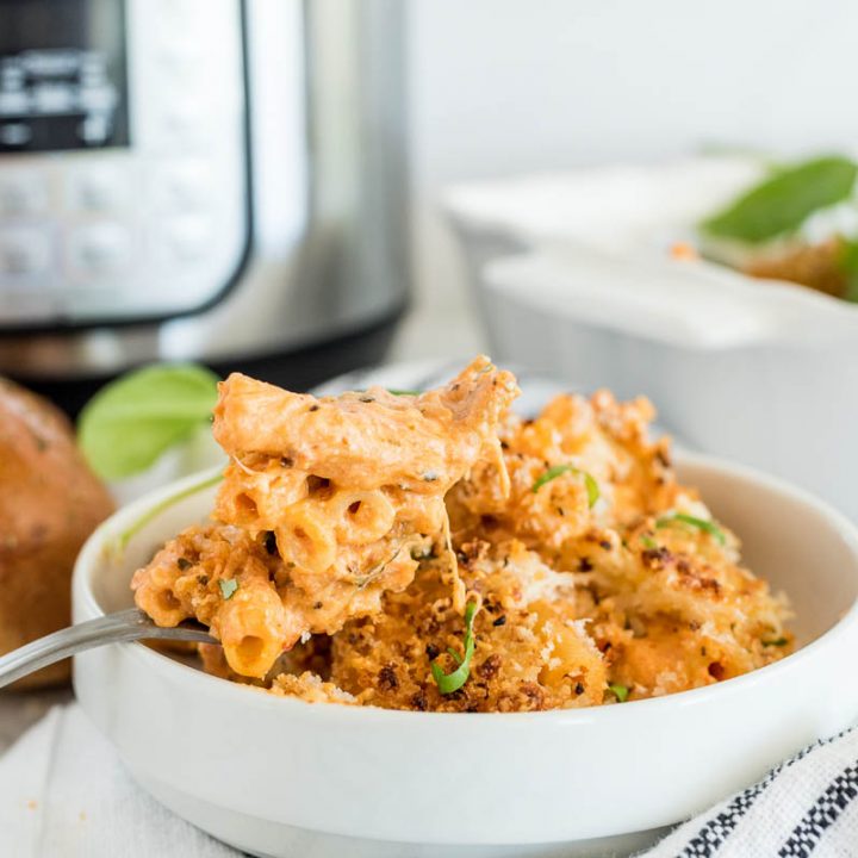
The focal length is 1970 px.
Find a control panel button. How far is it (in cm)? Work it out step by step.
Pixel: (100, 248)
Endpoints: (70, 254), (130, 243)
Span in pixels = √((130 − 70)² + (254 − 243)²) = 61 px
True span ≈ 2.0 cm
Distance from the camera = focal length × true span / span in pixels = 1970 × 2.0 / 61 = 64.6 cm
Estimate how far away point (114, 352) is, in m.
0.682
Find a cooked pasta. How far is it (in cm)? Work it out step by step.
Pixel: (505, 583)
Endpoints: (167, 545), (782, 597)
Span in pixels = √((782 − 167)² + (597 − 545)²) = 617 px
True span ≈ 13.4 cm
Distance from the camera = focal length × true span / span in pixels = 1970 × 13.4 / 617 = 42.8 cm
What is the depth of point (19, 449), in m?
0.534
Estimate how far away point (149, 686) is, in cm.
41.7
